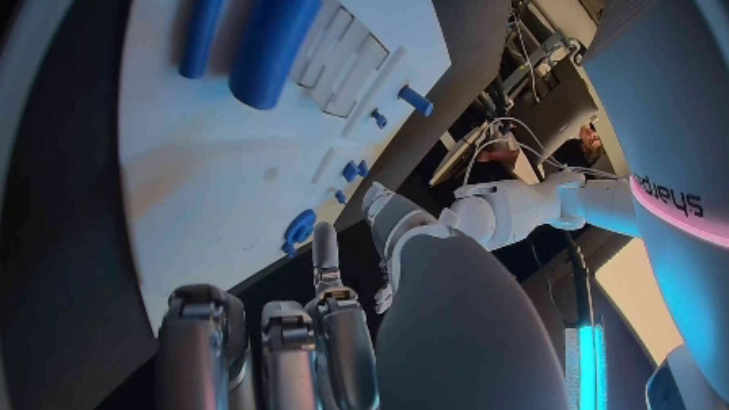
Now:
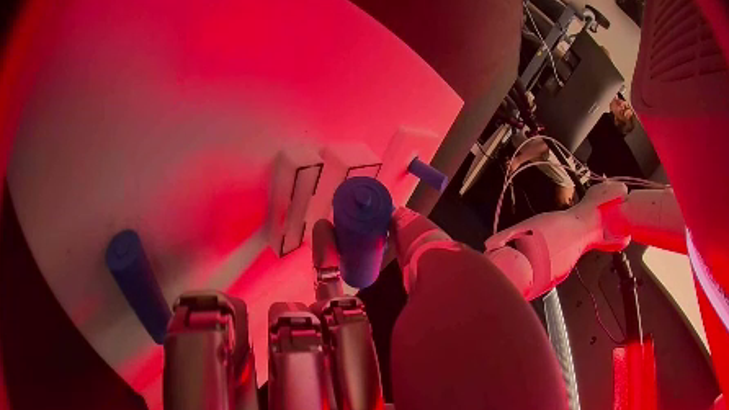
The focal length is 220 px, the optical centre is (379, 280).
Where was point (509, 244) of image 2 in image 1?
[475, 195]
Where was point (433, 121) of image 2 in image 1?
[426, 63]
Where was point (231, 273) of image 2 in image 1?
hidden
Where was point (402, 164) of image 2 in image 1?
[397, 83]
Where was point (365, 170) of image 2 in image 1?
[380, 48]
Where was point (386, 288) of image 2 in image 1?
[353, 243]
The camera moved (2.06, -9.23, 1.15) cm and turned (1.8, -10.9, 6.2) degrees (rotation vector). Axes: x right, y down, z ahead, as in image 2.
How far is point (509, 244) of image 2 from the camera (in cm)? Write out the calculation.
Same point in image 1: (475, 195)
Lens distortion: too large to triangulate
Depth: about 33.6 cm
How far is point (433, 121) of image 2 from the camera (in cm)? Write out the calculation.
Same point in image 1: (426, 63)
Lens distortion: too large to triangulate
Depth: about 22.3 cm
